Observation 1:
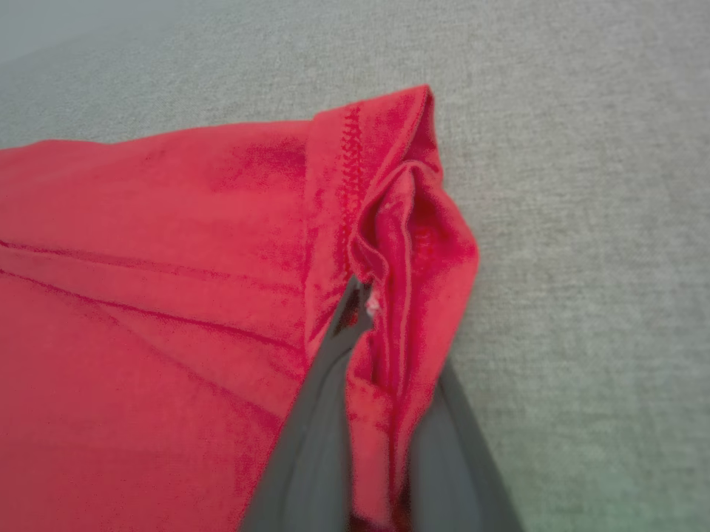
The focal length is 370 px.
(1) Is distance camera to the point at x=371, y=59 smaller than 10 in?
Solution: Yes
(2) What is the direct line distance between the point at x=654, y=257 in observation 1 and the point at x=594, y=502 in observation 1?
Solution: Approximately 2.4 in
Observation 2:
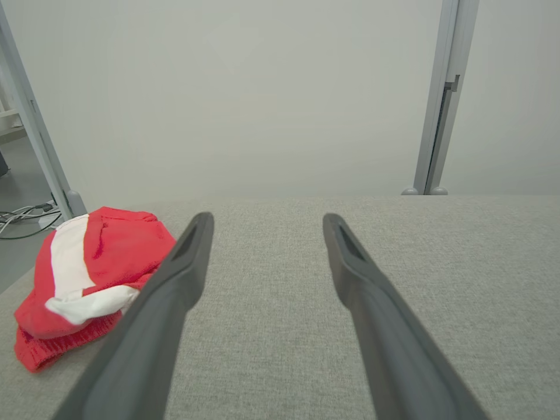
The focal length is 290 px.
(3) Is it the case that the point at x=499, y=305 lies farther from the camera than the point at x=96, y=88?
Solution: No
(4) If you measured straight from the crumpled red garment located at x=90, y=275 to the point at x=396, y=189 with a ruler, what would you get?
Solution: Approximately 26.4 in
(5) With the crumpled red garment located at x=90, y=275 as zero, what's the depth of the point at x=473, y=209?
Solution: Approximately 4.8 in
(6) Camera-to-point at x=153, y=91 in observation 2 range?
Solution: Approximately 26.2 in
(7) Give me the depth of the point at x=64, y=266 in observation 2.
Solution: Approximately 10.9 in
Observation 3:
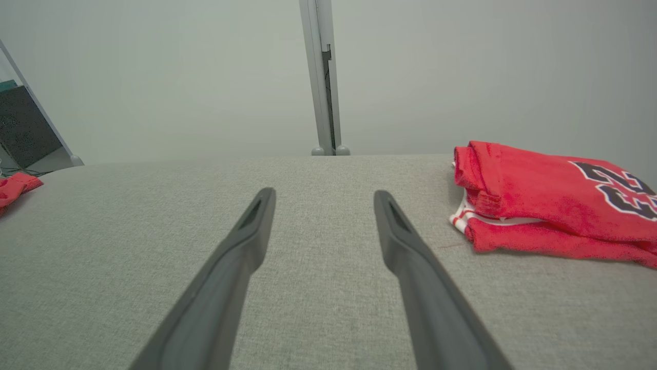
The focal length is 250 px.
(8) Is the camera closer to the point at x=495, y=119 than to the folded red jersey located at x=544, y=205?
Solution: No
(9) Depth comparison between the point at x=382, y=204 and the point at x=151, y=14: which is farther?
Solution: The point at x=151, y=14
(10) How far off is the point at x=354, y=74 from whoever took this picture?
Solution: Approximately 23.5 in
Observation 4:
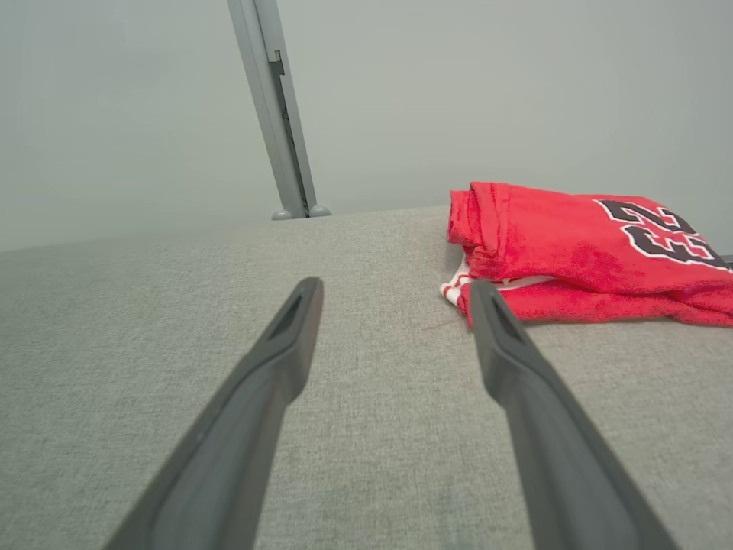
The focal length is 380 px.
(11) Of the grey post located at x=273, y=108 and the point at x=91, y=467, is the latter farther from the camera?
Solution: No
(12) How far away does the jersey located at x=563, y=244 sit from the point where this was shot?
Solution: Approximately 9.6 in
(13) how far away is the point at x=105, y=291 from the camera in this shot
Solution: Approximately 12.6 in
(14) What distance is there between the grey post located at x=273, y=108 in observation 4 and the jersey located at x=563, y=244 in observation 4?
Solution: Approximately 20.6 in
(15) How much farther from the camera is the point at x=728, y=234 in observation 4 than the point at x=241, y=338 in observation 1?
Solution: 23.3 in
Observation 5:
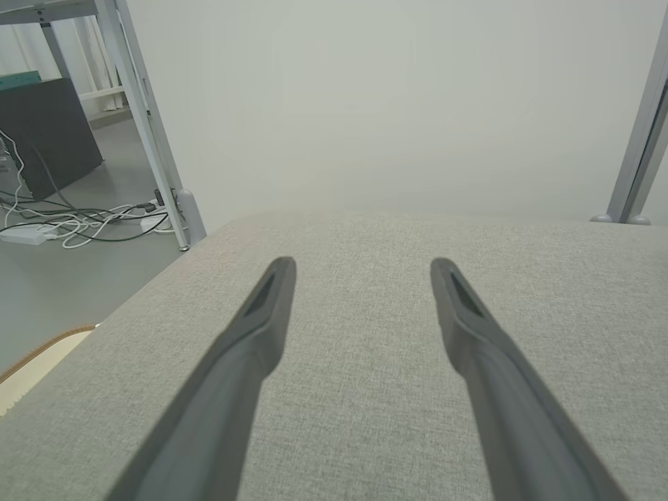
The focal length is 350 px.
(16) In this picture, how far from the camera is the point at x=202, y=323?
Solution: Approximately 12.5 in
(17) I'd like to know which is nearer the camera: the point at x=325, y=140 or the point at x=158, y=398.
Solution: The point at x=158, y=398
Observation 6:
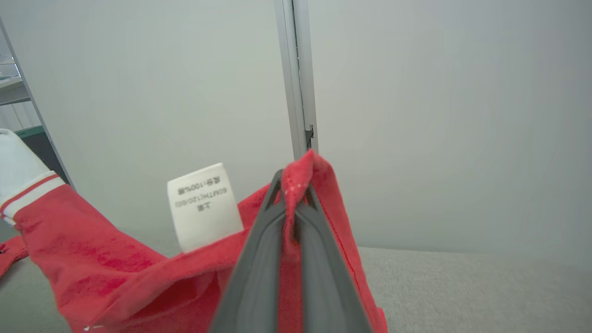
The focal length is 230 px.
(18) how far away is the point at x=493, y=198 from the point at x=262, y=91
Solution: Approximately 24.0 in
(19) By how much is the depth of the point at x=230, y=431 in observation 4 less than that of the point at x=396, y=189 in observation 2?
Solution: 25.8 in
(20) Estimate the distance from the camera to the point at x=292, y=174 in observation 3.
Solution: Approximately 14.4 in
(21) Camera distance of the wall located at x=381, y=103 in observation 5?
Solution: Approximately 26.1 in
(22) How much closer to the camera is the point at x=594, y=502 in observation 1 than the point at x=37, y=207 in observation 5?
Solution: 61.2 in
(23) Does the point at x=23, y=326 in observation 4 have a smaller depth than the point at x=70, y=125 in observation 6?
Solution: Yes
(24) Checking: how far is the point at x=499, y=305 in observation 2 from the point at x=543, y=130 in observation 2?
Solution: Approximately 24.4 in
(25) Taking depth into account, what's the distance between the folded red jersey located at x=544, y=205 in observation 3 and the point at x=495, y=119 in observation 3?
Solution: Approximately 18.3 in
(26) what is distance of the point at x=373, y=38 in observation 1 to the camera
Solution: Approximately 6.5 in
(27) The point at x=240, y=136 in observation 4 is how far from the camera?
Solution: Approximately 24.8 in
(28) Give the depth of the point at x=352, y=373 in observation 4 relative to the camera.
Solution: Approximately 8.6 in
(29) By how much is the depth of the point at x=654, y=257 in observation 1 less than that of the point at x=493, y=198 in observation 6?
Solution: 17.0 in
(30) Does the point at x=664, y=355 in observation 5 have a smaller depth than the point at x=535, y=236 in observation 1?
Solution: No
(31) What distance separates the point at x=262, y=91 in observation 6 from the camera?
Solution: Approximately 22.1 in
